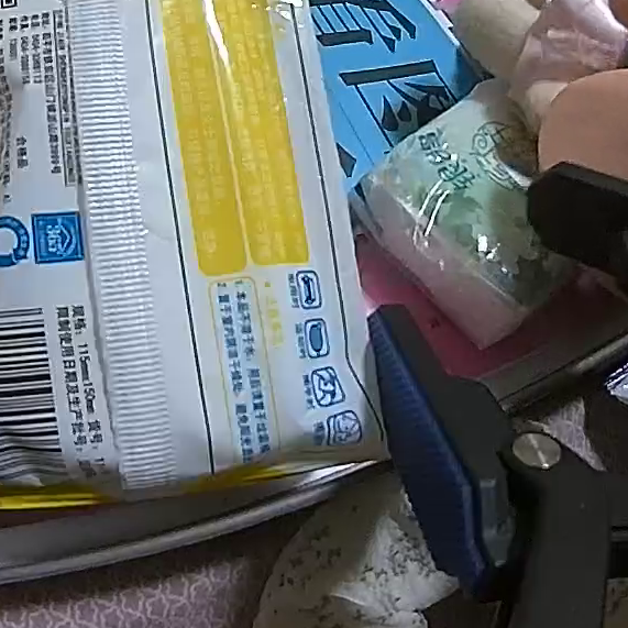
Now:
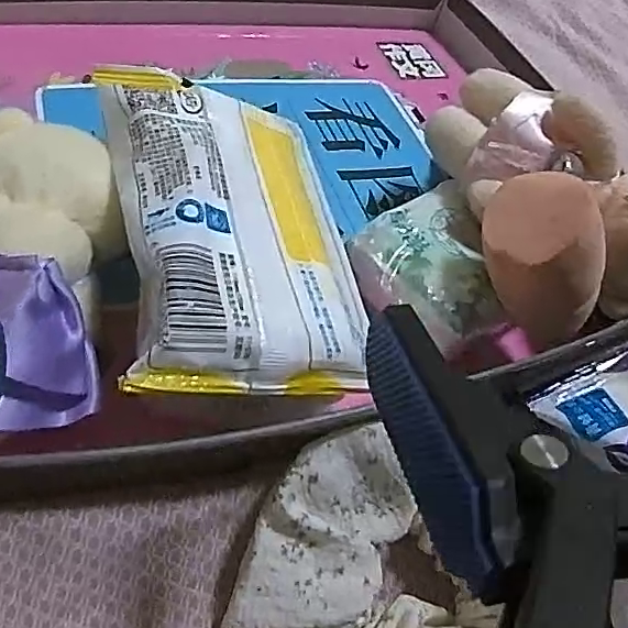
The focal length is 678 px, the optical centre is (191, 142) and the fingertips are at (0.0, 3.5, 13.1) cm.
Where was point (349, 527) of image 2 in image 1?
[386, 596]
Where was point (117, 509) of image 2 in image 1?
[70, 606]
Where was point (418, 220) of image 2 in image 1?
[456, 143]
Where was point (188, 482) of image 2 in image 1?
[162, 562]
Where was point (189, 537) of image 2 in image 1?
[174, 624]
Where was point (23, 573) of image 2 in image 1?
out of view
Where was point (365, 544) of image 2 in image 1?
[409, 617]
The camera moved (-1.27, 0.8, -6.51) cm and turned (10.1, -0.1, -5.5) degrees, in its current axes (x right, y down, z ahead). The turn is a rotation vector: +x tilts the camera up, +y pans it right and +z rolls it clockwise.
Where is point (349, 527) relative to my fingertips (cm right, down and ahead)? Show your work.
Same point in image 1: (386, 596)
Lens distortion: too large to triangulate
Estimated depth ≈ 15.7 cm
Right of the camera ≈ 4.2 cm
Down from the camera ≈ 10.3 cm
Offset = (right, down, depth) - fingertips = (4.2, 10.3, 15.7) - (0.0, 3.5, 13.1) = (4.2, 6.8, 2.6) cm
Between the fingers? no
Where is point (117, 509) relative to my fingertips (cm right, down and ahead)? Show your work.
Same point in image 1: (70, 606)
Lens distortion: too large to triangulate
Estimated depth ≈ 15.4 cm
Right of the camera ≈ -1.9 cm
Down from the camera ≈ 9.4 cm
Offset = (right, down, depth) - fingertips = (-1.9, 9.4, 15.4) - (0.0, 3.5, 13.1) = (-1.9, 5.9, 2.3) cm
Between the fingers? no
